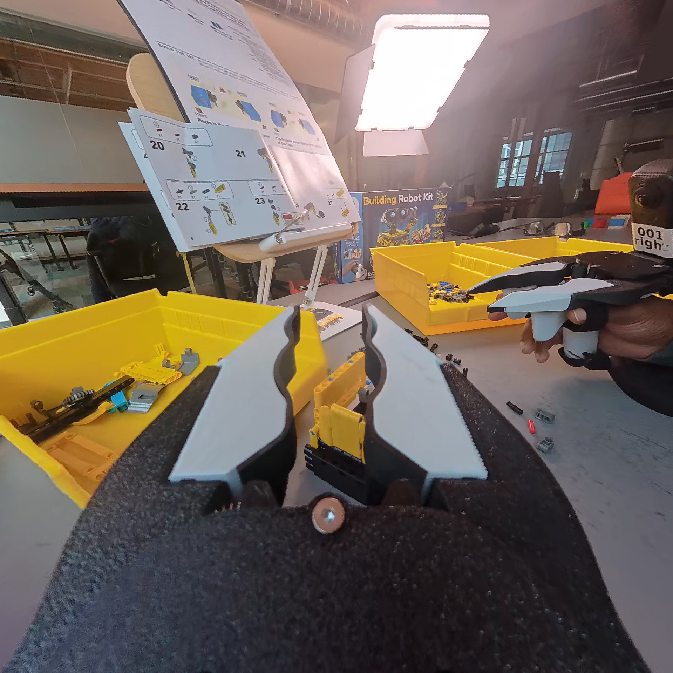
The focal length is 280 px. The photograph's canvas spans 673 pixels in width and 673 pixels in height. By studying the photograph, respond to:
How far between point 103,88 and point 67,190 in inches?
126.65

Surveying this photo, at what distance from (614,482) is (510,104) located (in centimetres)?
560.0

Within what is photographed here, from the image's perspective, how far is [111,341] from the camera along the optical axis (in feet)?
1.21

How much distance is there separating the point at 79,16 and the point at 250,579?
395.6cm

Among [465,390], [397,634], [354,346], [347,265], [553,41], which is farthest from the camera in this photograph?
[553,41]

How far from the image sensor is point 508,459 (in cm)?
6.6

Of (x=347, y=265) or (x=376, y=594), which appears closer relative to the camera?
(x=376, y=594)

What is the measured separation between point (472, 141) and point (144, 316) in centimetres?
521.4

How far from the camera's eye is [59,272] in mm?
3718

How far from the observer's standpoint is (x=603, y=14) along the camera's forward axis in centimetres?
327.4

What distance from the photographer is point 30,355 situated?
0.31 m

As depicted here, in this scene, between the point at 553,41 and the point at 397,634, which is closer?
the point at 397,634

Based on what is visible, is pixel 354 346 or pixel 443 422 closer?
pixel 443 422

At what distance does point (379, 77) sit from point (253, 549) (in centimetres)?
79.2

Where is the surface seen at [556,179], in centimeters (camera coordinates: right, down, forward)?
(234.6, -166.7, 300.7)

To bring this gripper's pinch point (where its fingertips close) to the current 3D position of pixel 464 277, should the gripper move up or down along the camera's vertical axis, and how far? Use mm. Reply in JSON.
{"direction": "up", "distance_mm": 120}

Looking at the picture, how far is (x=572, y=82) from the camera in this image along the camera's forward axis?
12.925 feet

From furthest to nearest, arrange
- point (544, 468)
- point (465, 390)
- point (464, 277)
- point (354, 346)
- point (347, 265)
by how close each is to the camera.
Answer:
point (347, 265) > point (464, 277) > point (354, 346) > point (465, 390) > point (544, 468)

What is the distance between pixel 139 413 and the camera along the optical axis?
31.2 cm

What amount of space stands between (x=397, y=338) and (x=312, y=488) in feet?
0.56

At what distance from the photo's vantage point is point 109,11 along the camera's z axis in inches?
90.32

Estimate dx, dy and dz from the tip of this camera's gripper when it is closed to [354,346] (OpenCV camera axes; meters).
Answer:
(0.028, 0.031, 0.287)

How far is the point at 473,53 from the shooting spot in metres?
0.56

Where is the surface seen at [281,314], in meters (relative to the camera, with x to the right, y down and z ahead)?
(-0.024, -0.009, 0.123)

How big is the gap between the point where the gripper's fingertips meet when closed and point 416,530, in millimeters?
115

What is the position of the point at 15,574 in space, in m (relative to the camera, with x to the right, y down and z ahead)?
(-0.204, 0.152, 0.180)

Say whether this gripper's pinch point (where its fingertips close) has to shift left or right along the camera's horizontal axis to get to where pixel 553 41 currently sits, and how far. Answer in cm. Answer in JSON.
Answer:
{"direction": "right", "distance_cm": 285.3}
